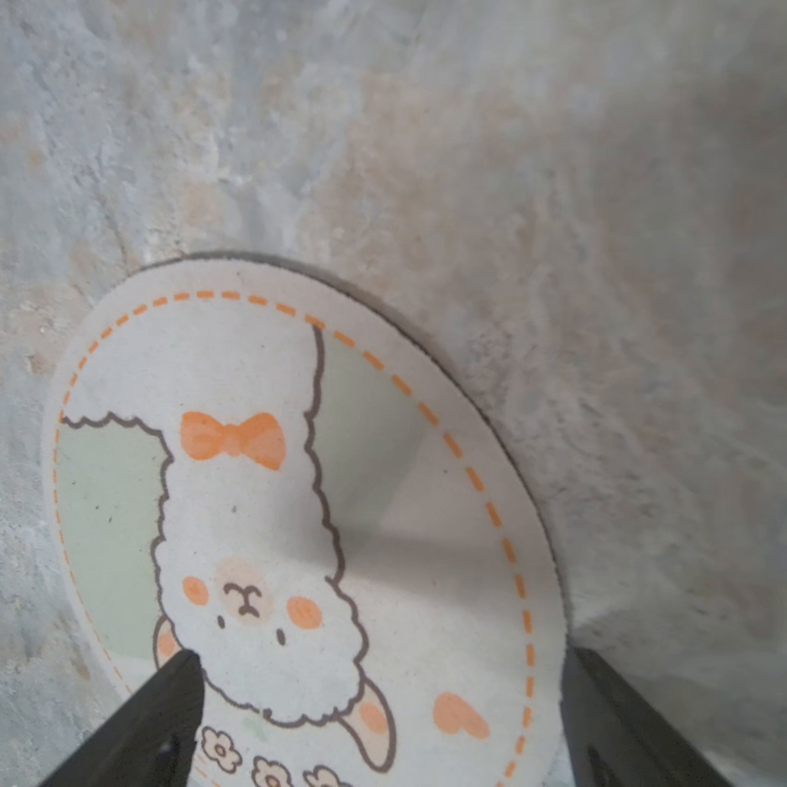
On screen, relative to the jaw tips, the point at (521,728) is lower.
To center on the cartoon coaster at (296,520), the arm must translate left.
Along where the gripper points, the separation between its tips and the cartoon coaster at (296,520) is 3 cm.
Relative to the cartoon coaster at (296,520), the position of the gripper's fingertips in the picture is lower.
